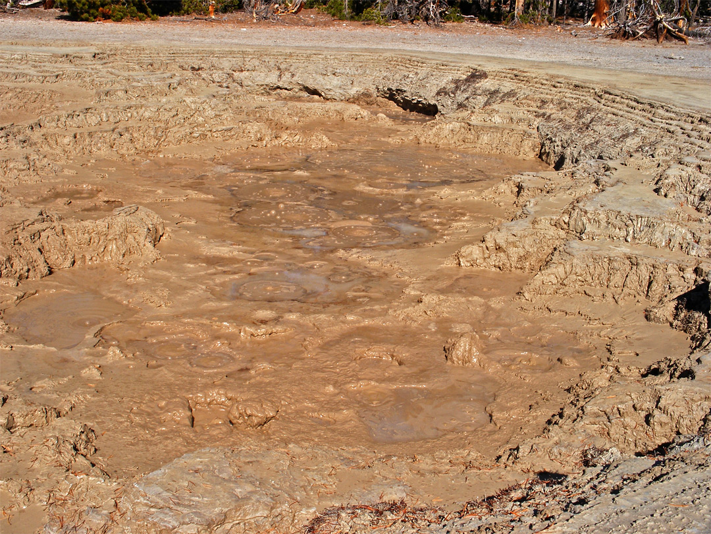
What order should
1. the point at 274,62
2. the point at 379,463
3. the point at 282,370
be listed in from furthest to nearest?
the point at 274,62 > the point at 282,370 > the point at 379,463

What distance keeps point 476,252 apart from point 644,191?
6.13 feet

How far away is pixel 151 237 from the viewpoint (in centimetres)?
614

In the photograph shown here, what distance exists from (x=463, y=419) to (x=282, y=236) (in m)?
3.44

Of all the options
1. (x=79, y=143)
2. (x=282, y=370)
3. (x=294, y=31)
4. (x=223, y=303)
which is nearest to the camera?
(x=282, y=370)

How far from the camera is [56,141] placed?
343 inches

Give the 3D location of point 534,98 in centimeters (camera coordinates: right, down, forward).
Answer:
(304, -285, 1069)

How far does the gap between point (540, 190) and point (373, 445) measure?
4.62m

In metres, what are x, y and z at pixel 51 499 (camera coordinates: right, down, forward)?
(-1.39, 1.06, 2.88)

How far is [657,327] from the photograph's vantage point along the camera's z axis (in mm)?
4711

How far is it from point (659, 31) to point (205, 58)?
11.8 meters

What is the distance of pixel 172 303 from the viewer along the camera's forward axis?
5199 mm

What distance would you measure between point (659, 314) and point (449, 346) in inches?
64.6

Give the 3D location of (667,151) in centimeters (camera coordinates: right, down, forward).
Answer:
(365, -134, 736)

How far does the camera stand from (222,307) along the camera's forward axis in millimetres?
5199

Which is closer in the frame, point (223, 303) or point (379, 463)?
point (379, 463)

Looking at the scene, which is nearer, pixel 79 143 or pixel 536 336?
pixel 536 336

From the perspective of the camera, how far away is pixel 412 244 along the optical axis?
6.68 meters

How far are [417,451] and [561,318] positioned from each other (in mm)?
2019

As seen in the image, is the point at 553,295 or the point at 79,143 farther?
the point at 79,143

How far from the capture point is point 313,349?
4664 millimetres

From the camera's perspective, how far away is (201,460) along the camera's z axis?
3.16 metres

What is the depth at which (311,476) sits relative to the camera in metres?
3.24
